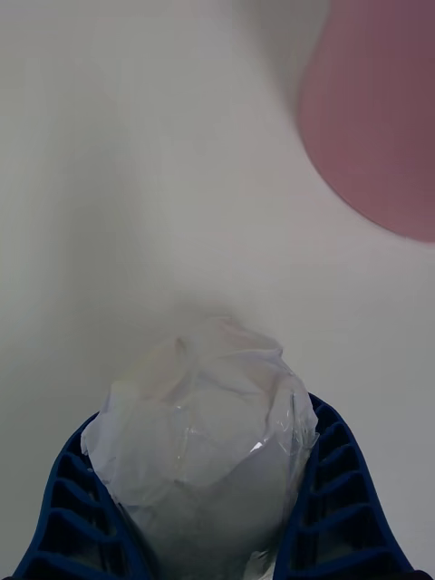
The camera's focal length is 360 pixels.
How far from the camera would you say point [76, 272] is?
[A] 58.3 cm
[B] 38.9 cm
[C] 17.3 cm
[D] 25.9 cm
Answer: C
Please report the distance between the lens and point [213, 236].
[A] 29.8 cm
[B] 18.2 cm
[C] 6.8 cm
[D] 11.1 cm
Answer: B
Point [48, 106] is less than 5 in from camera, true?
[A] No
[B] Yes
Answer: A
